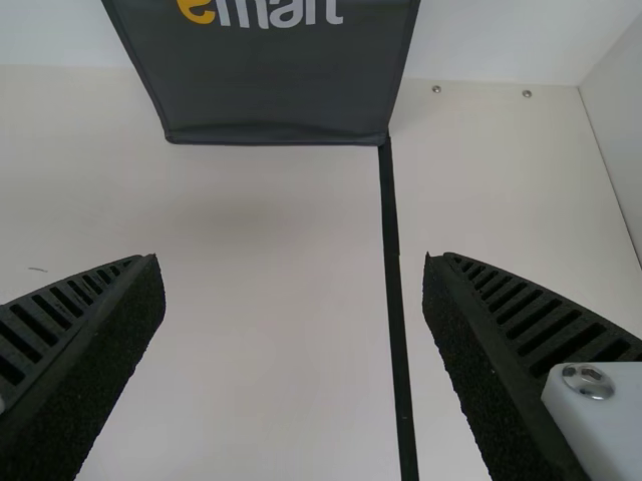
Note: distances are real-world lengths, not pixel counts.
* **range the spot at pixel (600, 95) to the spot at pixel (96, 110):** 28.2 in
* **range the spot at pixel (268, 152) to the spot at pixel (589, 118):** 18.8 in
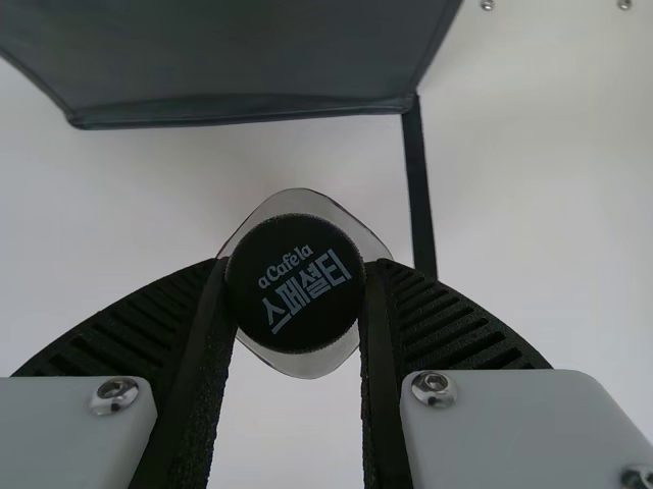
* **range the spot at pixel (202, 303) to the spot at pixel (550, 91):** 15.8 in
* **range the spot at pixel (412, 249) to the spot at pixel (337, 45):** 6.6 in
